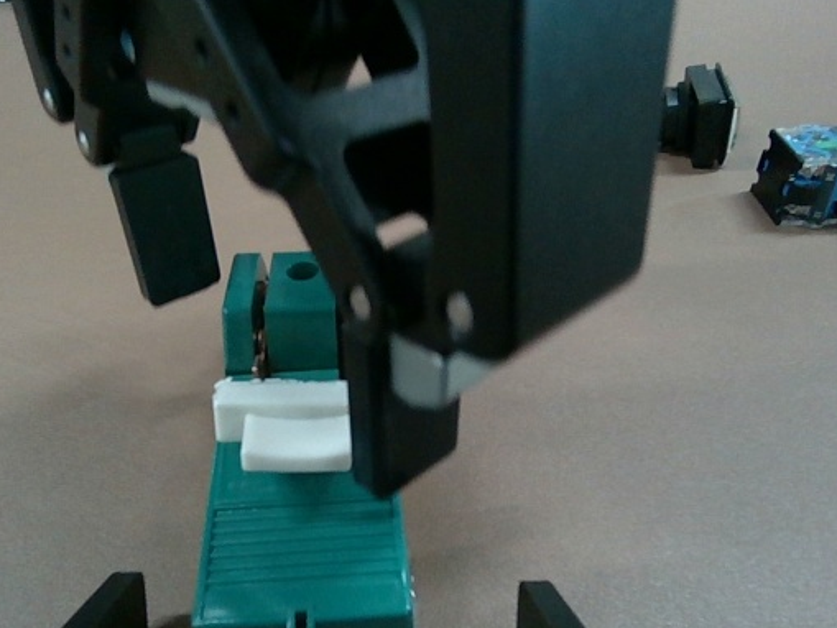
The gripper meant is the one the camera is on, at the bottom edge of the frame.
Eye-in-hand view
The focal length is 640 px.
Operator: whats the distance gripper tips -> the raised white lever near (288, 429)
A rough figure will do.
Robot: Approx. 6 cm.
